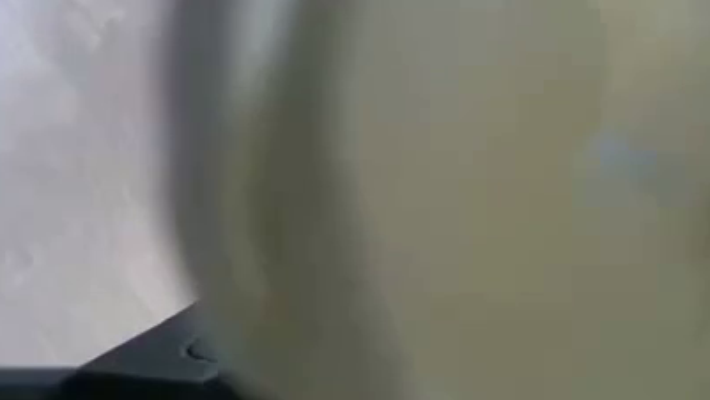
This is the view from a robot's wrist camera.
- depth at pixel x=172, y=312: 38 cm
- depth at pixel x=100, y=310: 39 cm
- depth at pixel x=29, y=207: 43 cm
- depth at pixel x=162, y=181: 40 cm
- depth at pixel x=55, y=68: 45 cm
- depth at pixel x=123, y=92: 43 cm
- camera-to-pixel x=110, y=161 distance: 42 cm
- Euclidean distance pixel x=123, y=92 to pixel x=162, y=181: 8 cm
